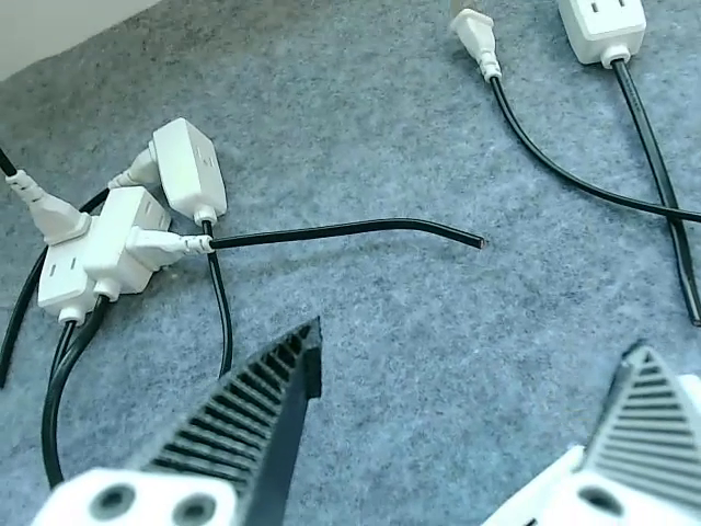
Q1. Depth of point x=89, y=45 from the viewer in mm?
A1. 364

Q2. In three-dimensional space, how far apart are point x=82, y=483 and point x=89, y=45 in mm?
A2. 380

Q3. Report the depth value at point x=127, y=334. Give it in mm.
A3. 242

Q4. Need depth of point x=77, y=295 from the camera. Give it in mm.
A4. 233

Q5. So which is further, point x=113, y=226 or point x=194, y=121?
A5. point x=194, y=121

